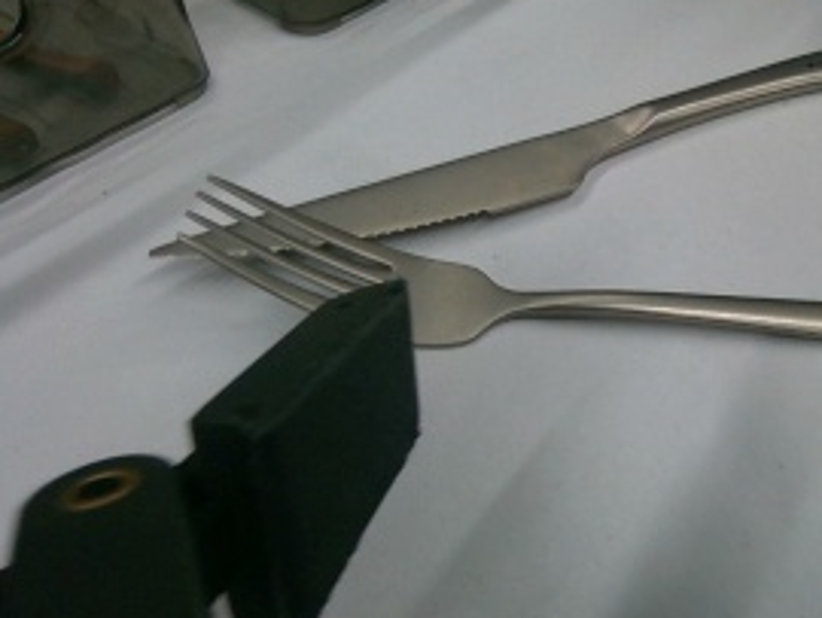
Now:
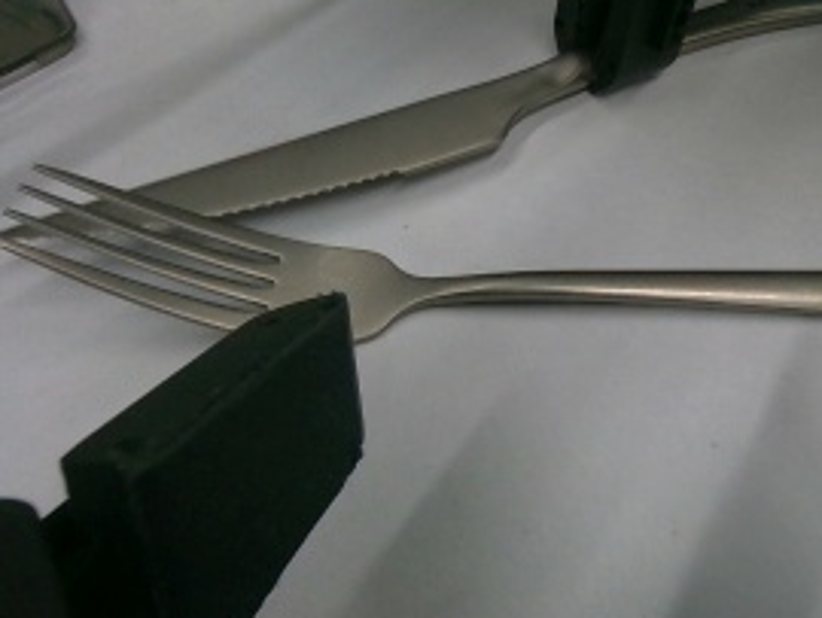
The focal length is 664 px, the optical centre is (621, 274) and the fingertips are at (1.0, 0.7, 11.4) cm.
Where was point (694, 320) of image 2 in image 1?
[757, 344]
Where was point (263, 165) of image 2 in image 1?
[369, 200]
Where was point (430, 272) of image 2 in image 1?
[520, 286]
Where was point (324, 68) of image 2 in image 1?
[419, 113]
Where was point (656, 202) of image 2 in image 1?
[719, 237]
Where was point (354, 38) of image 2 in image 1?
[446, 86]
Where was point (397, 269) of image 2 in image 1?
[492, 283]
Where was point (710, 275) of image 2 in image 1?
[772, 303]
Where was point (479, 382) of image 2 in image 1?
[561, 387]
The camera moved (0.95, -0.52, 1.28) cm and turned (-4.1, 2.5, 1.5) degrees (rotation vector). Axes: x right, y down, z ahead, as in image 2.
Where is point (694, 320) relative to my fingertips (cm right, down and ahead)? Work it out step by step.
In image 1: (757, 344)
Lens distortion: small
Without the rotation = (757, 344) rotated by (4.1, -2.5, -1.5) degrees = (728, 293)
Shift in x = 728 - 694 = 34 px
Pixels from centre = 728 - 621 = 107 px
Depth = (focal length * move right - pixels from centre * move ahead) / shift = (664 * 0.95 - 107 * 1.28) / 34 = (630.8 - 136.96) / 34 = 493.84 / 34 = 14.5 cm
Right of the camera = (x - centre x) * depth / focal length = (694 - 621) * 14.5 / 664 = 1.6 cm
Down from the camera = (y - centre y) * depth / focal length = (320 - 274) * 14.5 / 664 = 1.0 cm
Offset = (right, down, depth) - fingertips = (1.6, 1.0, 14.5) - (1.0, 0.7, 11.4) = (0.6, 0.3, 3.1) cm
Between the fingers? no
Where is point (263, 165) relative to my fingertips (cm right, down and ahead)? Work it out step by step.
In image 1: (369, 200)
Lens distortion: small
Without the rotation = (369, 200) rotated by (4.1, -2.5, -1.5) degrees = (330, 157)
Shift in x = 330 - 263 = 67 px
Pixels from centre = 330 - 621 = -291 px
Depth = (focal length * move right - pixels from centre * move ahead) / shift = (664 * 0.95 - (-291) * 1.28) / 67 = (630.8 - (-372.48)) / 67 = 1003.28 / 67 = 15.0 cm
Right of the camera = (x - centre x) * depth / focal length = (263 - 621) * 15.0 / 664 = -8.1 cm
Down from the camera = (y - centre y) * depth / focal length = (165 - 274) * 15.0 / 664 = -2.5 cm
Offset = (right, down, depth) - fingertips = (-8.1, -2.5, 15.0) - (1.0, 0.7, 11.4) = (-9.1, -3.2, 3.6) cm
Between the fingers? no
